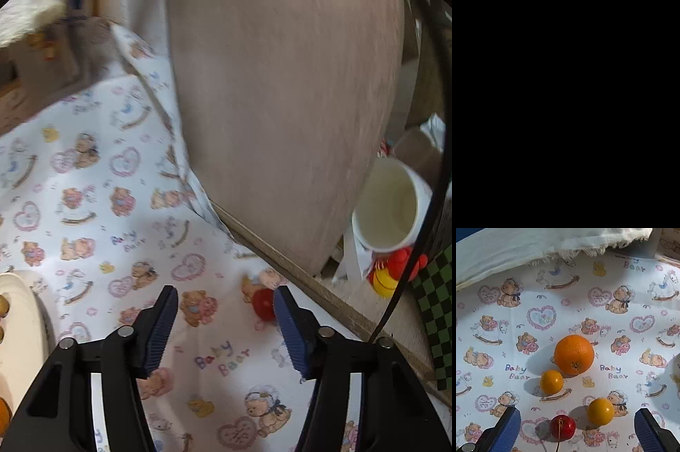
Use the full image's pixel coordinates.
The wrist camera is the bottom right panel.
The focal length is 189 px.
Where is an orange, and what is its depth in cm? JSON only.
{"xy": [574, 355], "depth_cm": 22.3}
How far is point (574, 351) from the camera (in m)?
0.223
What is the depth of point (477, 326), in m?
0.223
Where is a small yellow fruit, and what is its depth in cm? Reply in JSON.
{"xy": [600, 411], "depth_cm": 18.5}
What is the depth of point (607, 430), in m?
0.193
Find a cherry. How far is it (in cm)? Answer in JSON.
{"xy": [562, 427], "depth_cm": 17.5}
